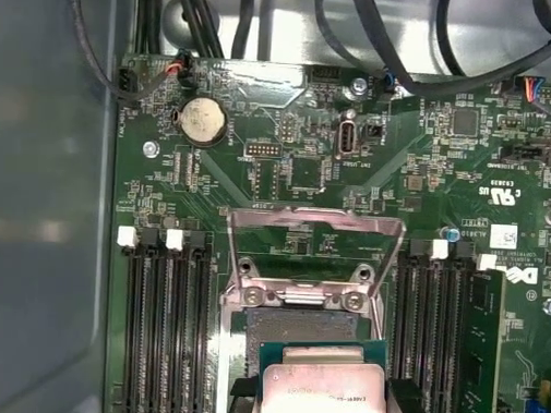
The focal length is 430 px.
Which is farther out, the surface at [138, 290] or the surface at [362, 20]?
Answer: That would be the surface at [138, 290].
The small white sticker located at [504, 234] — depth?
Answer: Approximately 0.202 meters.
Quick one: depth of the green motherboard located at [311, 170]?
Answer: About 0.205 meters.
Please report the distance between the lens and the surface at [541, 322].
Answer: Approximately 0.200 meters.
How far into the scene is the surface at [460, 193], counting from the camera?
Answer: Depth: 0.203 meters.
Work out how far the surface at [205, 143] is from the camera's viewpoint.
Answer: Approximately 0.203 meters.
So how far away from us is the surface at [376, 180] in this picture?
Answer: 0.204 meters.
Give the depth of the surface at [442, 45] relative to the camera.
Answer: 0.212 meters or so.
